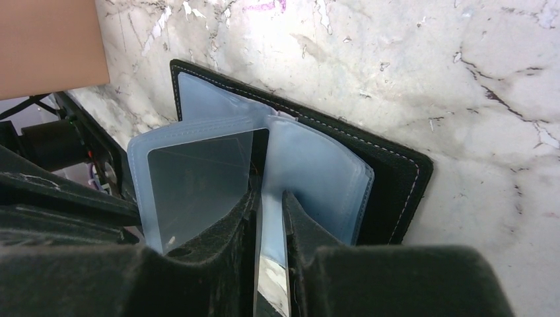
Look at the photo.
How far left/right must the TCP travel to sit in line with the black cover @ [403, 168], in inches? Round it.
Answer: Right by 2in.
